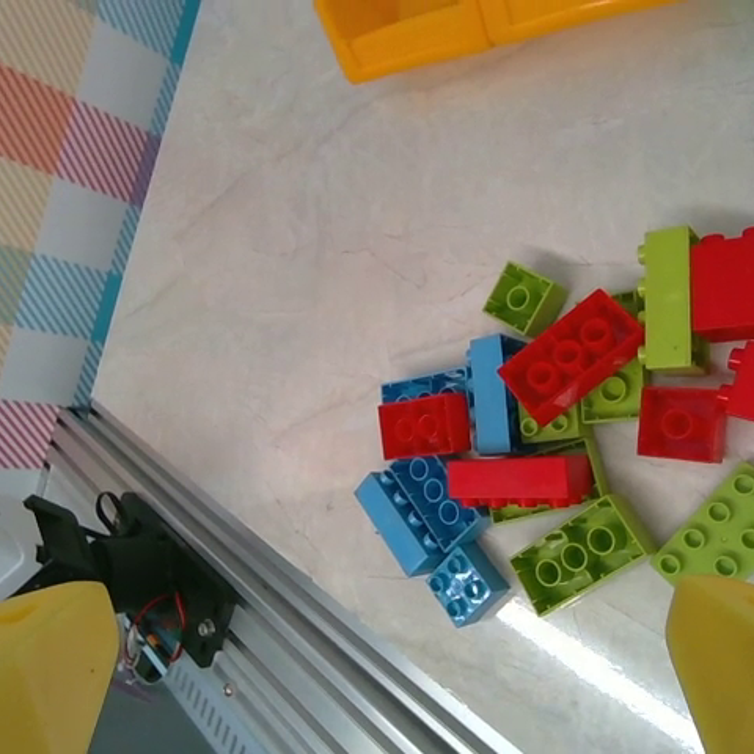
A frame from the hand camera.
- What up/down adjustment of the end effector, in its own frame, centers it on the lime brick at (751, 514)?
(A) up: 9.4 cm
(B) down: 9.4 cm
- B
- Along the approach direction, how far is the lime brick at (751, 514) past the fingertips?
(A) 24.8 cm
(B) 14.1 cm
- B
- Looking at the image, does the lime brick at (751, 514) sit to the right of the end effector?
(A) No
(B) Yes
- B
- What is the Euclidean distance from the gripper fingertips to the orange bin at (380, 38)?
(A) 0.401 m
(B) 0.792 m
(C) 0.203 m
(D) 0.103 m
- A
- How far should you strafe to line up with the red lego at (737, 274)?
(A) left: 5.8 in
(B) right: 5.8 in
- B
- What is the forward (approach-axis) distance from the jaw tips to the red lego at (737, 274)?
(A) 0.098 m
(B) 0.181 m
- B
